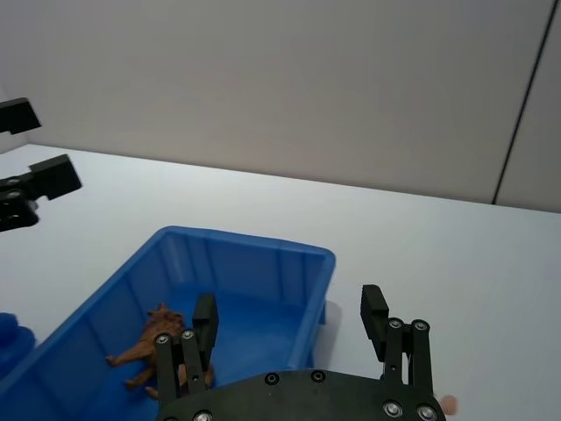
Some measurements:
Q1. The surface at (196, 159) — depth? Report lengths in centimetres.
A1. 63.1

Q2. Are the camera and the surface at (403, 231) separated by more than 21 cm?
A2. Yes

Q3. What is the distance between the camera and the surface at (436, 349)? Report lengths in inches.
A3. 11.6

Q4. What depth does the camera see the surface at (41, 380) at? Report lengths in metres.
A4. 0.232

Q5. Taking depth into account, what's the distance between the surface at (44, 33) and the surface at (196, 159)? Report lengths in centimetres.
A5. 33.8

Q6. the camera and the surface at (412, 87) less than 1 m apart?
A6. Yes

